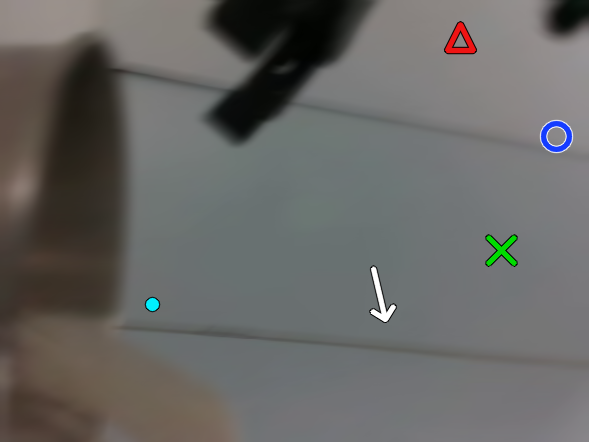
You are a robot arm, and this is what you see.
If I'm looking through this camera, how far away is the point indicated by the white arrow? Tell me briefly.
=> Maybe 0.596 metres.
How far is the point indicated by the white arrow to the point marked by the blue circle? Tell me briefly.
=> 0.376 metres
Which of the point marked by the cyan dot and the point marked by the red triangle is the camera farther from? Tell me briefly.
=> The point marked by the red triangle, by depth.
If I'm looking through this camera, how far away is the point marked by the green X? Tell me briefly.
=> 0.699 metres from the camera.
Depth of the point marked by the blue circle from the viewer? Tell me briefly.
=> That's 0.762 metres.
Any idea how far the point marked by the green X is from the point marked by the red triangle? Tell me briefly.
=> approx 0.277 metres
